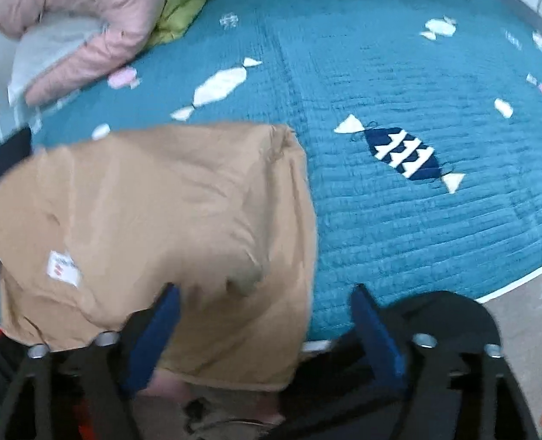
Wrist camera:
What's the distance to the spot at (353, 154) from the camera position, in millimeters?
About 296 millimeters

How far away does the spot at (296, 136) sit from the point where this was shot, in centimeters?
About 31.9 centimeters

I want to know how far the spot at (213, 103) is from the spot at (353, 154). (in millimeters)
About 225 millimeters

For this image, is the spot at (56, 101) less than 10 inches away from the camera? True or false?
False

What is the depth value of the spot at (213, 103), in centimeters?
About 37.2 centimeters

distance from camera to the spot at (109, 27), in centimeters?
About 39.0 centimeters

